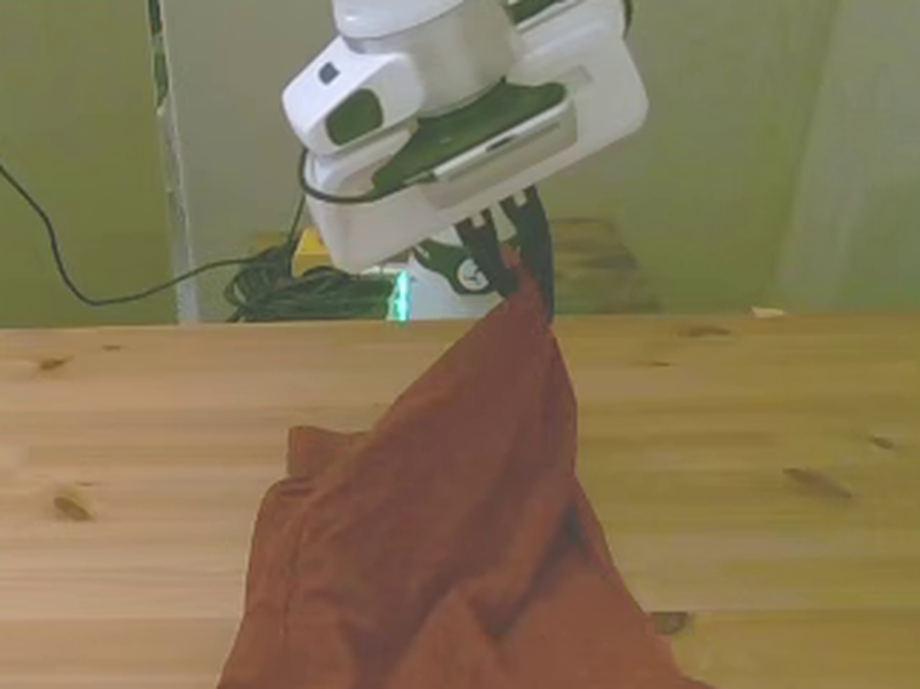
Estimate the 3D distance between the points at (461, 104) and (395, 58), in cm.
5.0
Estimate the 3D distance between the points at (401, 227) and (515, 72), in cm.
10.3
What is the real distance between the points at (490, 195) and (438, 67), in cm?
9.9
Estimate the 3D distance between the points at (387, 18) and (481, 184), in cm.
12.0
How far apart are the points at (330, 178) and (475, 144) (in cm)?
8.5
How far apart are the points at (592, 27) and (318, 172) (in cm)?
16.5
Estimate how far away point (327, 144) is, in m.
0.59
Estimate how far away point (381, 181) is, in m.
0.63
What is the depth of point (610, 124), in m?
0.64
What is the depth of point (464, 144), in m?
0.62
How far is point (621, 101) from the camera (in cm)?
63.0
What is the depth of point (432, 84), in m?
0.58
